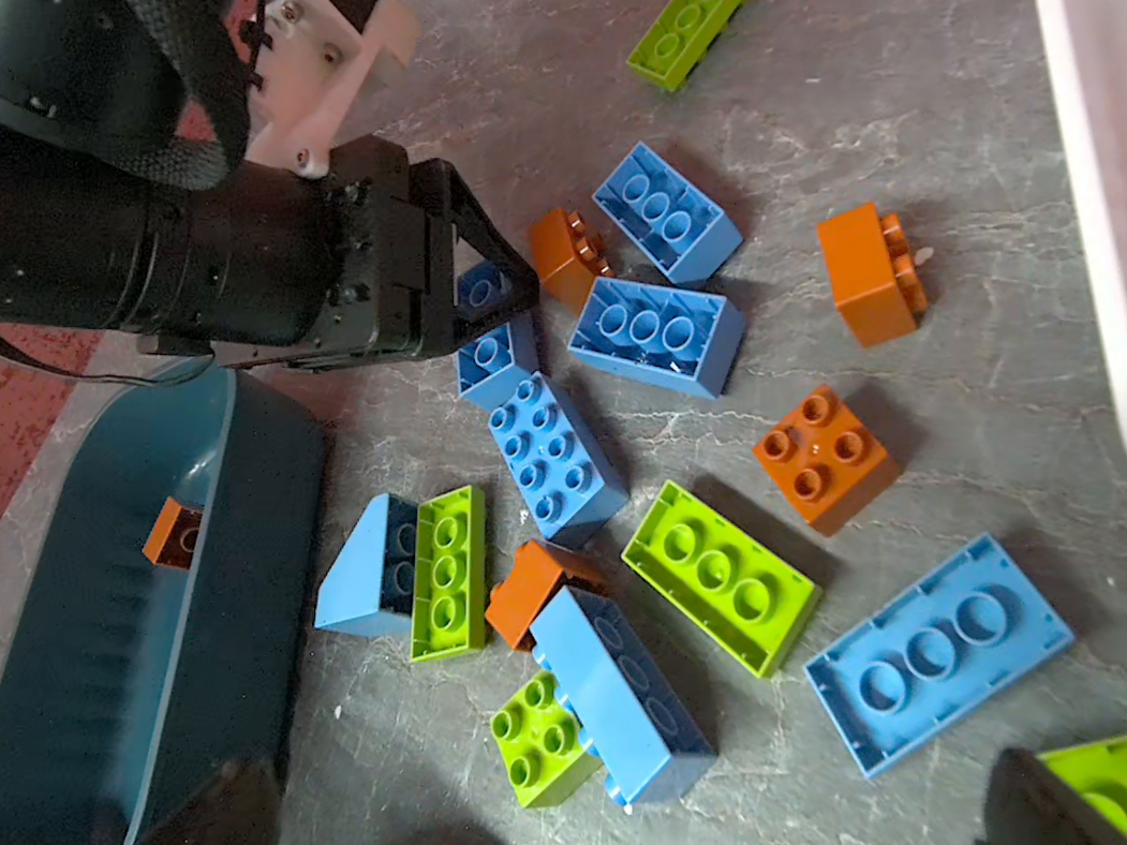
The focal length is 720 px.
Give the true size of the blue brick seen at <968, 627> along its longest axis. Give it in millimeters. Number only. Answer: 65
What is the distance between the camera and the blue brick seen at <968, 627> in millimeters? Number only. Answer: 197
